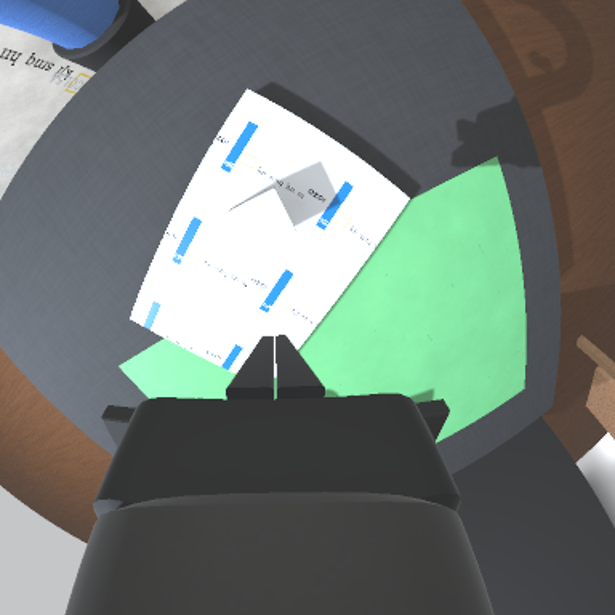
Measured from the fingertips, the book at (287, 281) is 0.14 meters away.
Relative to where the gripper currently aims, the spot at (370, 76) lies 0.08 meters right and 0.16 meters up.
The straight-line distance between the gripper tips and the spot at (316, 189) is 0.15 meters.
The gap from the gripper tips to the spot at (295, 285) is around 0.14 meters.
